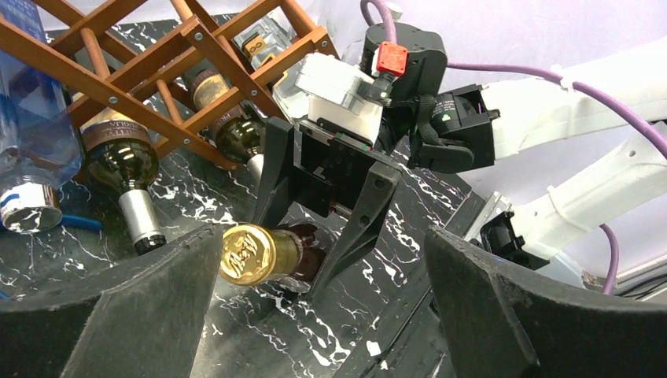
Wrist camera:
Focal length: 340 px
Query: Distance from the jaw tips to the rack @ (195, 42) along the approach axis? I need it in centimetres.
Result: 23.8 centimetres
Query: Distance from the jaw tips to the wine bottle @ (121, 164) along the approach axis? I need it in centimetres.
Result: 16.6 centimetres
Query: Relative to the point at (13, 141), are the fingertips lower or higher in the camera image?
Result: lower
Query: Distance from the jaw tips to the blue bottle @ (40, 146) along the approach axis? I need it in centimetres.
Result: 11.2 centimetres
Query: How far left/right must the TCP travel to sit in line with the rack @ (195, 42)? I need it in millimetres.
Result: left by 125 millimetres
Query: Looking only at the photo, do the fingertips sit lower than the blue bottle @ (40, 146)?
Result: yes
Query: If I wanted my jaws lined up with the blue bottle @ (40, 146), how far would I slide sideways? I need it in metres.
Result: left by 0.220 metres
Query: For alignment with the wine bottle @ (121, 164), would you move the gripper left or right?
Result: left
